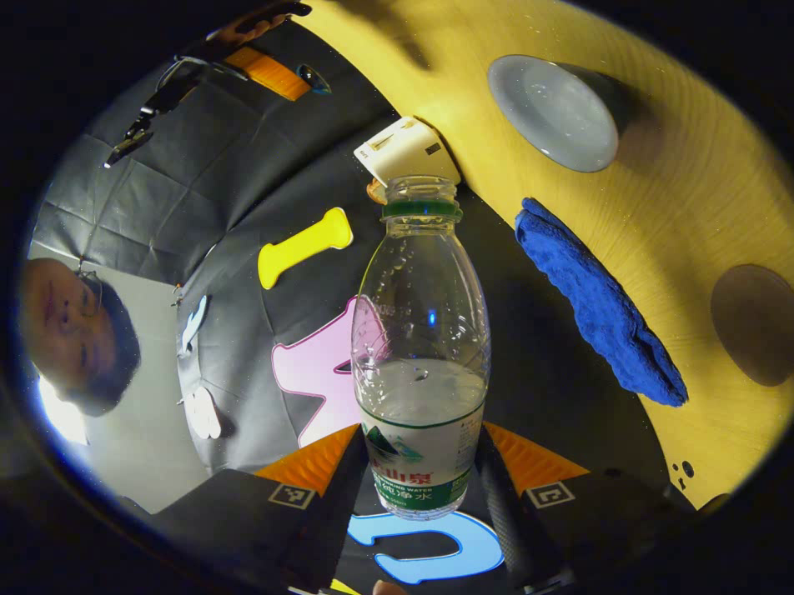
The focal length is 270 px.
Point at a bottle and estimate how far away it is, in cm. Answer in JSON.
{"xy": [419, 330], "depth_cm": 9.6}
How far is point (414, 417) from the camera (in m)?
0.09
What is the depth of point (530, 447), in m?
0.10
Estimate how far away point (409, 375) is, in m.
0.10
